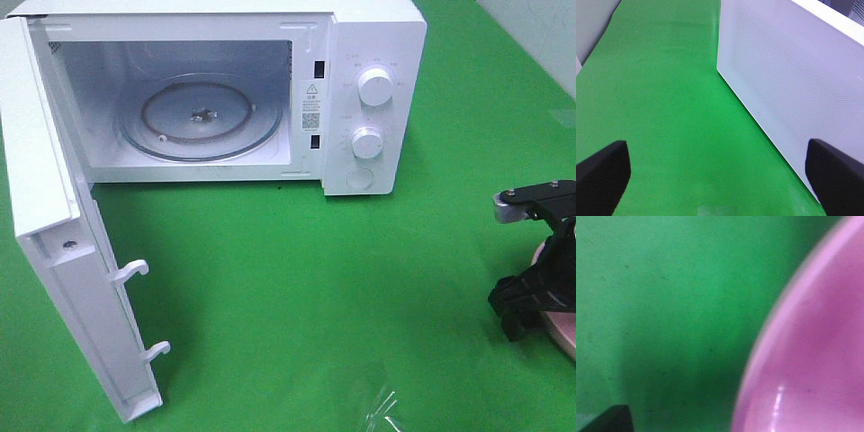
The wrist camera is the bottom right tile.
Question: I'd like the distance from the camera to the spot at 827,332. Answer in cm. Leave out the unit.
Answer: 12.2

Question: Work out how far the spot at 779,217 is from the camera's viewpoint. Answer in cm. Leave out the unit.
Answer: 11.9

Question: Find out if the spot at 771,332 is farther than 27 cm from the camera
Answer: No.

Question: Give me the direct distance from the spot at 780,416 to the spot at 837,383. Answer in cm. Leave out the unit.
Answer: 2.2

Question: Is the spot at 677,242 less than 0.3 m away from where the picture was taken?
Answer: Yes.

